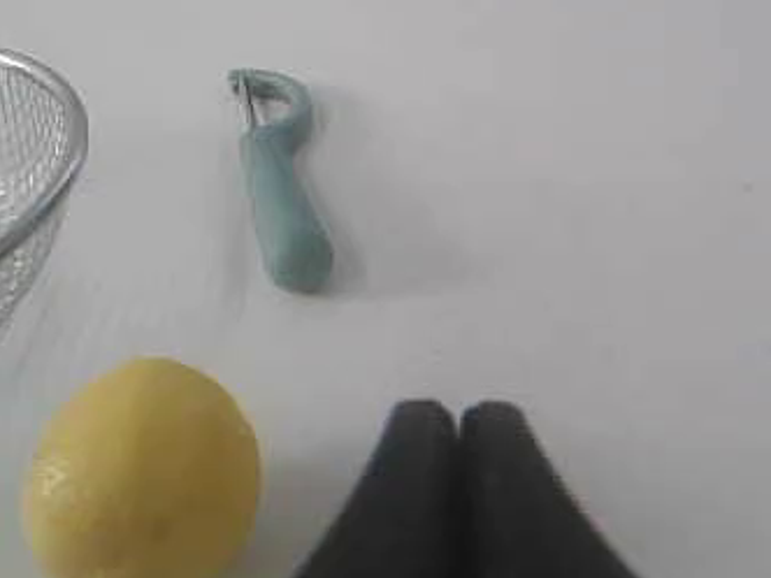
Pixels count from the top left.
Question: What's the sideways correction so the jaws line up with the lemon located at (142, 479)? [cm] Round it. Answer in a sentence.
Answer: In the left-right direction, the lemon located at (142, 479) is displaced from the claw by 7 centimeters to the left.

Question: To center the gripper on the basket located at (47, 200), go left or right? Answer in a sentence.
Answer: To line up with the basket located at (47, 200), the gripper must shift left.

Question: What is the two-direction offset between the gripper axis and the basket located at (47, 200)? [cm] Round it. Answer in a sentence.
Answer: To center the basket located at (47, 200) on the tool axis, the gripper moves 12 centimeters to the left and 5 centimeters down.

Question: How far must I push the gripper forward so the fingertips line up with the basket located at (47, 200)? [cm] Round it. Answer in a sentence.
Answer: Along the gripper's pointing direction, the basket located at (47, 200) lies ahead of the fingertips by 23 centimeters.

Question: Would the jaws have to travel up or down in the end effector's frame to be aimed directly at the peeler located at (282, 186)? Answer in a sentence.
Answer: To aim directly at the peeler located at (282, 186), the end effector must shift, in its own frame, down.

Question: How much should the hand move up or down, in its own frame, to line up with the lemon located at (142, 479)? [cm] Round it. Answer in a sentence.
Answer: The up/down move of the end effector in its own frame that lines it up with the lemon located at (142, 479) is 9 centimeters down.

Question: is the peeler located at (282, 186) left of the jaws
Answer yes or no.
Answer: yes

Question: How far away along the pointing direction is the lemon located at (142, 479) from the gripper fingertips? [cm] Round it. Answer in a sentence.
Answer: The lemon located at (142, 479) lies ahead of the gripper tips, along the gripper axis, by 13 centimeters.

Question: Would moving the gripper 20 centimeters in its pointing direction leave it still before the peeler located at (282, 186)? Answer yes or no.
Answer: yes

